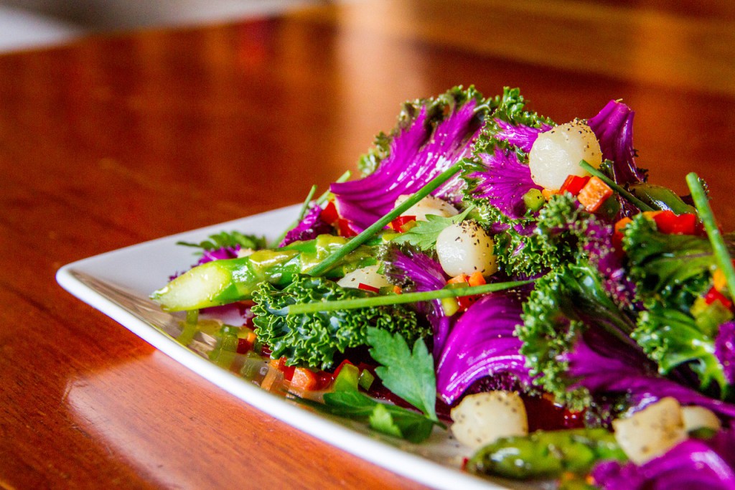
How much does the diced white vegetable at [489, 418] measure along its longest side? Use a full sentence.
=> End to end, the diced white vegetable at [489, 418] spans about 2.1 centimetres.
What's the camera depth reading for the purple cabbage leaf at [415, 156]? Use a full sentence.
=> The camera is separated from the purple cabbage leaf at [415, 156] by 47.1 centimetres.
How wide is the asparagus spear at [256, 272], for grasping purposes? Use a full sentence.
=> A grasp on the asparagus spear at [256, 272] requires a jaw opening of about 1.5 centimetres.
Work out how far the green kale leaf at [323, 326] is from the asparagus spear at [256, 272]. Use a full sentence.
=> distance from the green kale leaf at [323, 326] to the asparagus spear at [256, 272] is roughly 5.7 centimetres
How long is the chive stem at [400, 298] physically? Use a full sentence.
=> At full length, the chive stem at [400, 298] measures close to 7.5 centimetres.
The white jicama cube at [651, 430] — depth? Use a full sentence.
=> As far as I can tell, the white jicama cube at [651, 430] is 31.8 centimetres from the camera.
